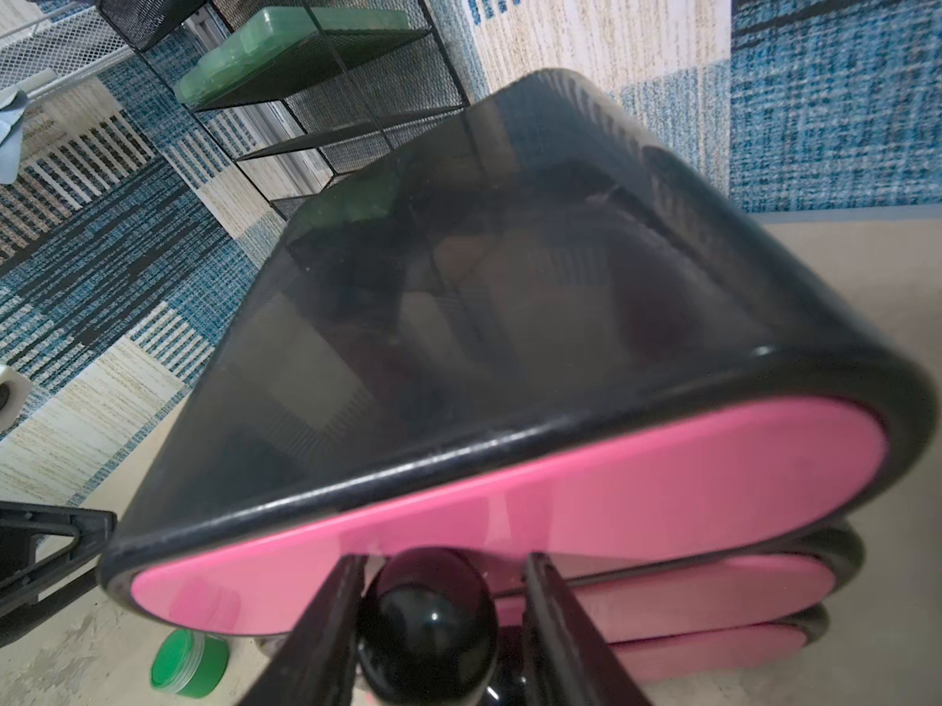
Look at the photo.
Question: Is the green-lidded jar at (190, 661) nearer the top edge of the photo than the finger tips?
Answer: No.

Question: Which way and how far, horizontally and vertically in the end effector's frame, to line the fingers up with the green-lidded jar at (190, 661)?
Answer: Left 171 mm, down 203 mm.

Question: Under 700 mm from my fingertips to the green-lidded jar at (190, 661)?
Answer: Yes.

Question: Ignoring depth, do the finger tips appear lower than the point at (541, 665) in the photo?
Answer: No.

